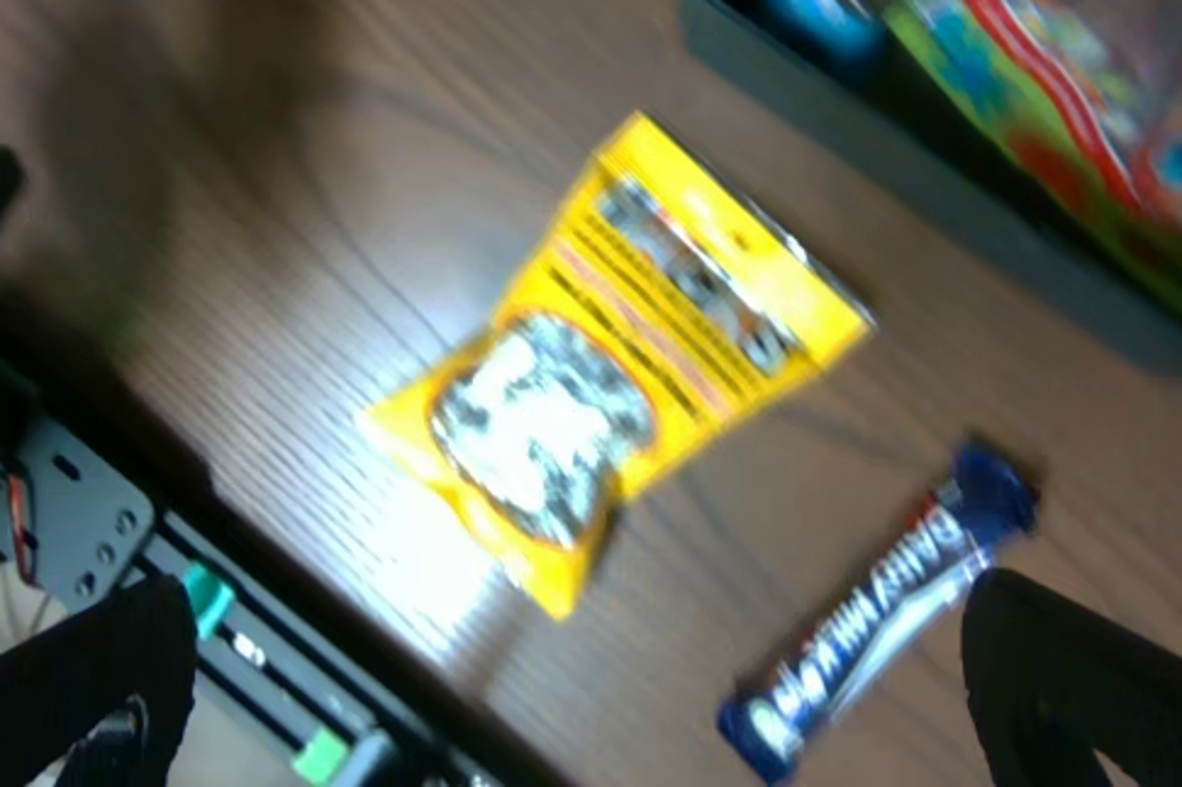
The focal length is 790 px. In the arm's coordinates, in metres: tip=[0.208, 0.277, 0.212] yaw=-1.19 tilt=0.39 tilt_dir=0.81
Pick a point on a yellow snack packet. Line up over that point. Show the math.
Yellow snack packet: pixel (610, 361)
Going straight down, the gripper lands at: (659, 405)
Error right in the image ~ -0.017 m
Error up in the image ~ 0.016 m
Image right, in the arm's axes = (cos(yaw), sin(yaw)) = (cos(-1.19), sin(-1.19)) = (0.372, -0.928)
Image up, in the arm's axes = (-sin(yaw), cos(yaw)) = (0.928, 0.372)
Move = error right * image right + error up * image up = -0.017 * (0.372, -0.928) + 0.016 * (0.928, 0.372) = (0.009, 0.022) m
Goal = tip + move = (0.208, 0.277) + (0.009, 0.022) = (0.217, 0.299) m
Length of the move = sqrt(0.009**2 + 0.022**2) = 0.024 m
Lined up already (within 0.02 m)? 0.024 >= 0.02, so no
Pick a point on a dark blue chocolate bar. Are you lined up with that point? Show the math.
Dark blue chocolate bar: pixel (881, 612)
Going straight down, the gripper lands at: (659, 405)
Error right in the image ~ 0.080 m
Error up in the image ~ -0.074 m
Image right, in the arm's axes = (cos(yaw), sin(yaw)) = (cos(-1.19), sin(-1.19)) = (0.372, -0.928)
Image up, in the arm's axes = (-sin(yaw), cos(yaw)) = (0.928, 0.372)
Move = error right * image right + error up * image up = 0.080 * (0.372, -0.928) + (-0.074) * (0.928, 0.372) = (-0.039, -0.102) m
Goal = tip + move = (0.208, 0.277) + (-0.039, -0.102) = (0.169, 0.175) m
Length of the move = sqrt((-0.039)**2 + (-0.102)**2) = 0.109 m
Lined up (within 0.02 m)? 0.109 >= 0.02, so no
